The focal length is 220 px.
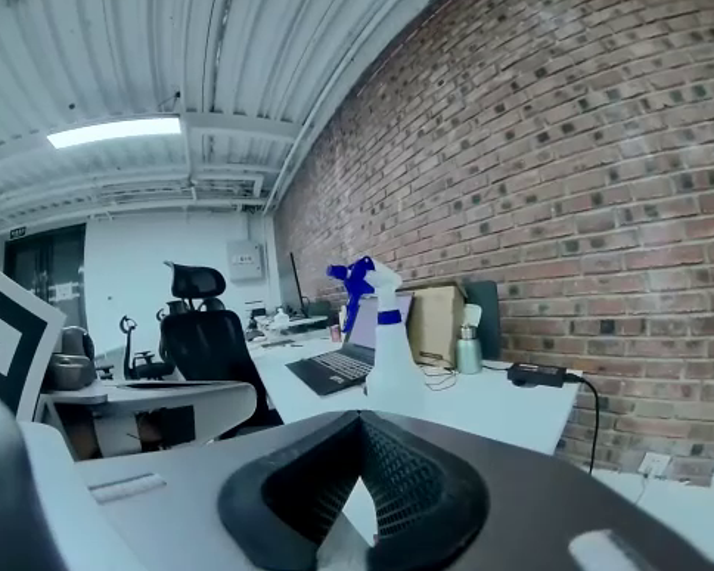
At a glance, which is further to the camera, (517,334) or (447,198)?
(447,198)

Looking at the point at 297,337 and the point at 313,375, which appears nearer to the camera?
the point at 313,375

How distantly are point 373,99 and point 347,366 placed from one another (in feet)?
4.681

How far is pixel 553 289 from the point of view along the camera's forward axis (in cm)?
52.9

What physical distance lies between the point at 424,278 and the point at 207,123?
82.66 inches

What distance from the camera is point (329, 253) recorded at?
5.506ft

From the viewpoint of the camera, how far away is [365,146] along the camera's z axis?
1.217 m

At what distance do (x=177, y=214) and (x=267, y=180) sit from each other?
4.235ft

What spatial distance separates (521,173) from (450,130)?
0.352 m

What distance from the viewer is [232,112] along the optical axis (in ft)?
5.085

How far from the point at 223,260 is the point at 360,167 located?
2.317 m

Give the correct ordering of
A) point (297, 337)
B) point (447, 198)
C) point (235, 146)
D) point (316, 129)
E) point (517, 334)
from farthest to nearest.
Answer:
1. point (235, 146)
2. point (316, 129)
3. point (297, 337)
4. point (447, 198)
5. point (517, 334)

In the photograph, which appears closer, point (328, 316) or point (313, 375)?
point (313, 375)

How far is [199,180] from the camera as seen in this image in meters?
2.241

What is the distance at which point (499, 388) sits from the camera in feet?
1.411

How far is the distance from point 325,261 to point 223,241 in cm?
185.4

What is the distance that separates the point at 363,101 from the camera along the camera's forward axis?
118.9 centimetres

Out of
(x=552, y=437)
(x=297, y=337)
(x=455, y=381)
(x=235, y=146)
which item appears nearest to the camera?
(x=552, y=437)

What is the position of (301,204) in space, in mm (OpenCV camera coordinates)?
(-542, -798, 2103)

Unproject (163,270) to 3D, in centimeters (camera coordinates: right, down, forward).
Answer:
(-242.4, -20.7, 229.9)

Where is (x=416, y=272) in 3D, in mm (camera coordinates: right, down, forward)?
(269, -61, 987)

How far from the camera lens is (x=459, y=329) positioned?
1.991 feet

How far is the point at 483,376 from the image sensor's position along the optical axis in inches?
20.06
